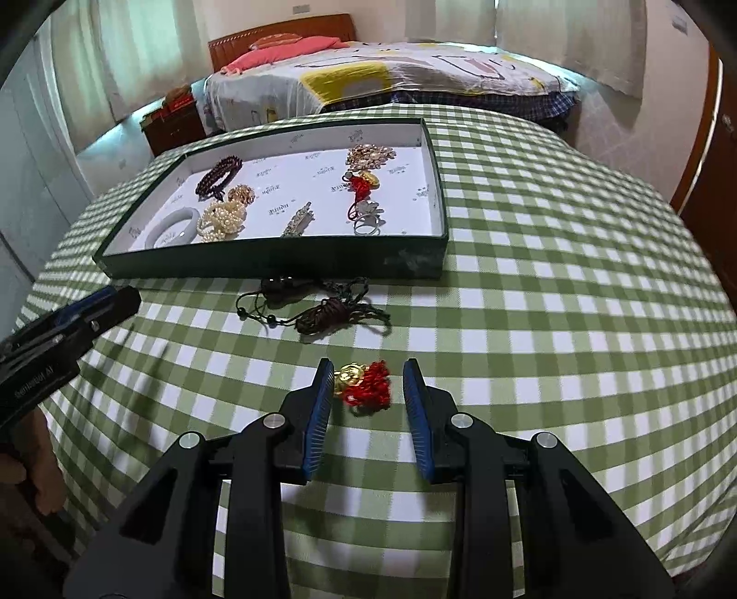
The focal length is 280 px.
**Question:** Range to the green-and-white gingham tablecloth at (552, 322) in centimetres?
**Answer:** Approx. 14.9 cm

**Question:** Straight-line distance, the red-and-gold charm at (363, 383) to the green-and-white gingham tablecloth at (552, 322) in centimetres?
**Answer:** Approx. 12.1 cm

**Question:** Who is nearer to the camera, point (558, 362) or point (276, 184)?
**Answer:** Point (558, 362)

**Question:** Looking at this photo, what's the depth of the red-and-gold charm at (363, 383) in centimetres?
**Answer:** Approx. 13.1 cm

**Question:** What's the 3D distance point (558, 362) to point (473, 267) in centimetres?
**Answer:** Approx. 8.4 cm

